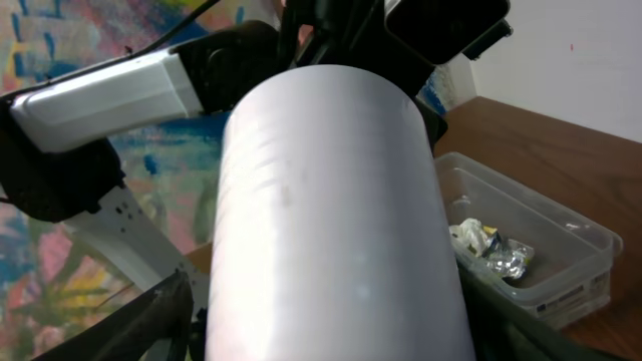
Operator: I need to know which of the spot at column 24, row 125 and the spot at column 250, row 126 is farther from the camera.
Robot: spot at column 24, row 125
Operator: How much distance separates the camera from the spot at column 257, row 119 (centimeters)? A rough figure will do. Number only.
Robot: 9
Operator: whether the spot at column 607, row 268 is farther from the viewer than the spot at column 436, row 280
Yes or no?
Robot: Yes.
Operator: Could you tell me how far apart the spot at column 24, row 125 and the spot at column 434, row 126 really are (centimeters)? A rough figure will do. Number only.
Robot: 34
Operator: Work out how far the spot at column 593, row 184 is from the camera's viewpoint. [centimeters] A rough figure will do. Number only.
Robot: 53
Operator: Please report the distance between the lens and the spot at column 434, row 126. [centimeters] A rough figure will do. Number only.
Robot: 16
Operator: Checking: how far is the spot at column 593, row 184 from the spot at column 607, row 268 (centimeters)? A rough figure will do. Number only.
Robot: 25
